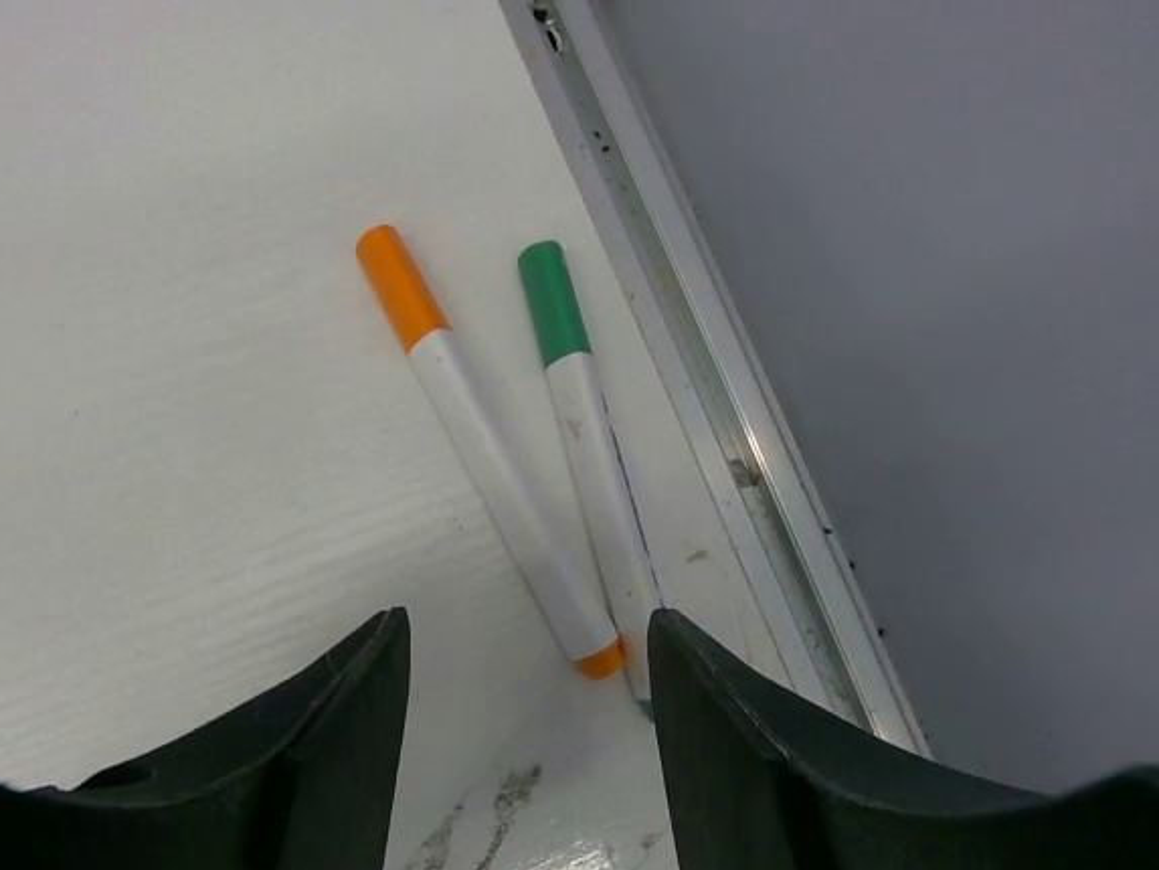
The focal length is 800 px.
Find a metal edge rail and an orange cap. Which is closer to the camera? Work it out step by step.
Metal edge rail: at (721, 405), depth ≈ 23.7 cm
Orange cap: at (401, 284), depth ≈ 19.6 cm
Depths: 19.6 < 23.7
Closer to the camera: orange cap
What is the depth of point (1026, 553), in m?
0.180
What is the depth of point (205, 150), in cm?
20.3
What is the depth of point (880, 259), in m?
0.189
